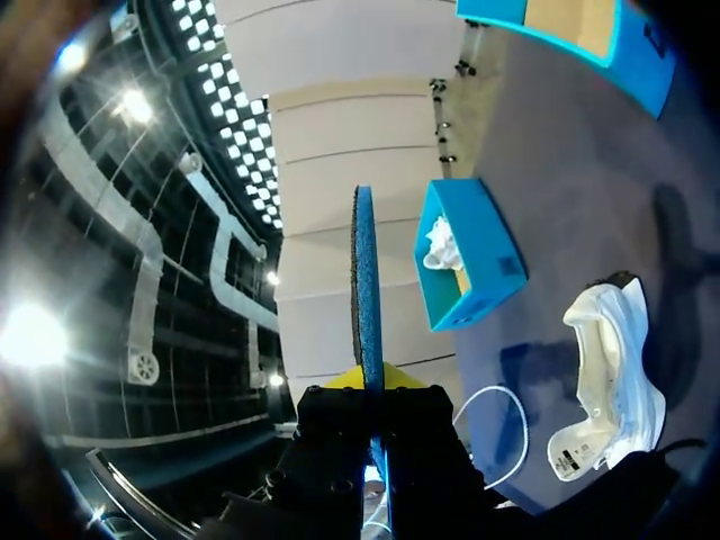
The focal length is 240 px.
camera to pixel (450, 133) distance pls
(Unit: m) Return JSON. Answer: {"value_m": 2.10}
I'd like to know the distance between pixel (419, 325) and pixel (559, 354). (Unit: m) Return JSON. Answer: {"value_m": 1.61}
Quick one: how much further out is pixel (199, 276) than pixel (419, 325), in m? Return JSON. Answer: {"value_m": 2.14}
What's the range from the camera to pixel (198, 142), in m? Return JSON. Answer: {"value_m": 3.66}
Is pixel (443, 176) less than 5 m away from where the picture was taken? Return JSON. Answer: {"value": true}
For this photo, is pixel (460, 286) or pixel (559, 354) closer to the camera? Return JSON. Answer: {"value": "pixel (559, 354)"}
